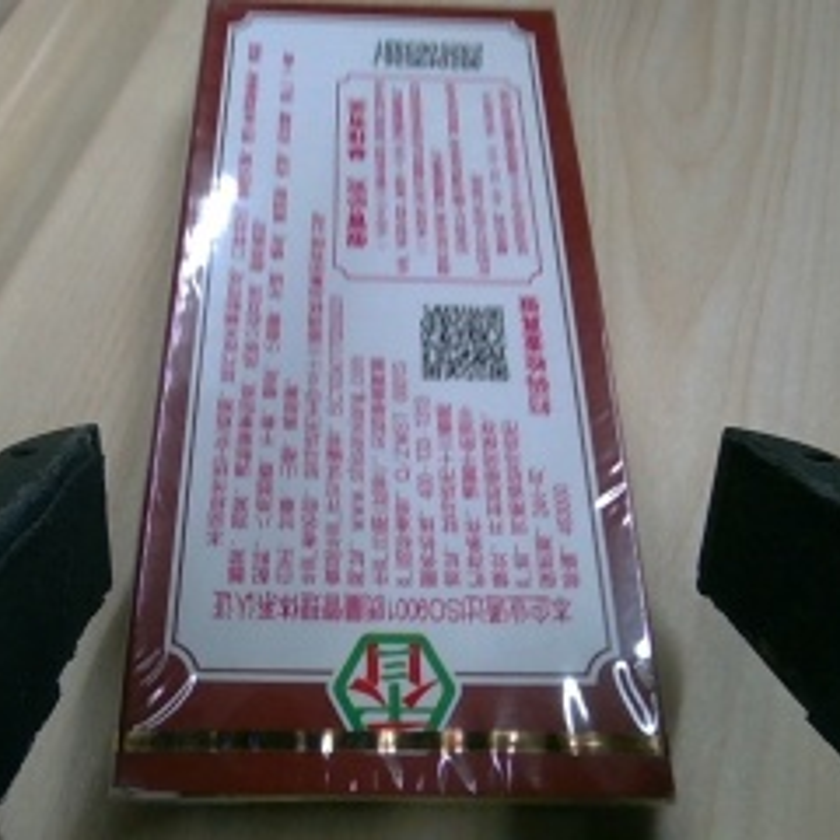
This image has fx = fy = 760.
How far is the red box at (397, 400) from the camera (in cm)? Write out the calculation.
Physical size ~ 5.7 cm
Opposite edges: (159, 400), (610, 400)
Size in pixels = 610 - 159 = 451 px
Distance from the camera = focal length * physical size / size in pixels = 760 * 5.7 / 451 = 9.6 cm
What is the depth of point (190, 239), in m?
0.10
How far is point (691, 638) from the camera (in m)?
0.11
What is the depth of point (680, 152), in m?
0.15
